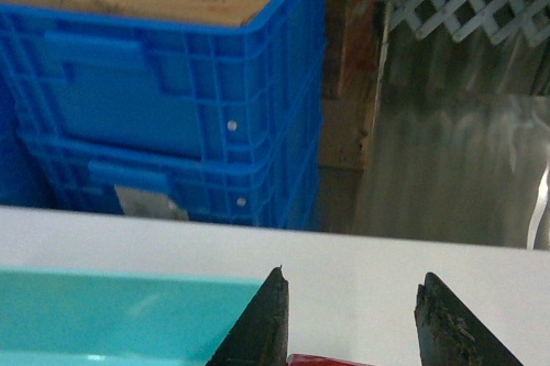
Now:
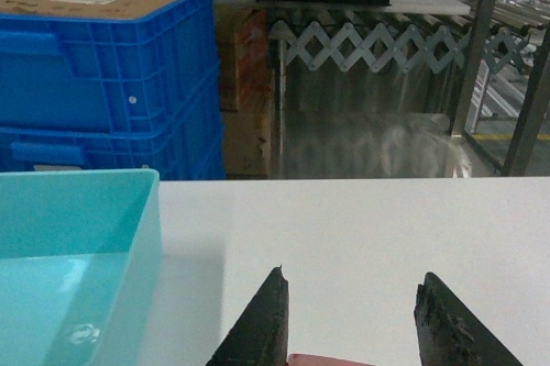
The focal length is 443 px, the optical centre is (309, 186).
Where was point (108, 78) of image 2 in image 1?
[203, 99]
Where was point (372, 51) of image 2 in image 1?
[495, 18]
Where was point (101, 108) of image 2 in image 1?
[193, 131]
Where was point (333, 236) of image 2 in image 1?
hidden
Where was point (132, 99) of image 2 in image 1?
[232, 125]
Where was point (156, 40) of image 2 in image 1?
[267, 47]
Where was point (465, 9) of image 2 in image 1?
out of view
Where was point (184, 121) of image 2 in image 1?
[286, 134]
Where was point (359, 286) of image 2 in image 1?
out of view
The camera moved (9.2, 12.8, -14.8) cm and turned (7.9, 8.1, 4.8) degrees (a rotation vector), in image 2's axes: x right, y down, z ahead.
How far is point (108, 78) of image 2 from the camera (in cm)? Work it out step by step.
Match in image 1: (203, 99)
Lens distortion: small
Without the rotation = (203, 99) rotated by (-7.9, -8.1, -4.8) degrees = (132, 171)
Shift in y = 171 - 78 = 93 px
Pixels from centre = 171 - 186 = -15 px
Depth = (focal length · move down - pixels from centre · move ahead) / shift = (443 · 12.8 - (-15) · (-14.8)) / 93 = (5670.4 - 222) / 93 = 5448.4 / 93 = 58.6 cm
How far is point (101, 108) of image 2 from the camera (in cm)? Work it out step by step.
Match in image 1: (193, 131)
Lens distortion: small
Without the rotation = (193, 131) rotated by (-7.9, -8.1, -4.8) degrees = (122, 204)
Shift in y = 204 - 108 = 96 px
Pixels from centre = 204 - 186 = 18 px
Depth = (focal length · move down - pixels from centre · move ahead) / shift = (443 · 12.8 - 18 · (-14.8)) / 96 = (5670.4 - (-266.4)) / 96 = 5936.8 / 96 = 61.8 cm
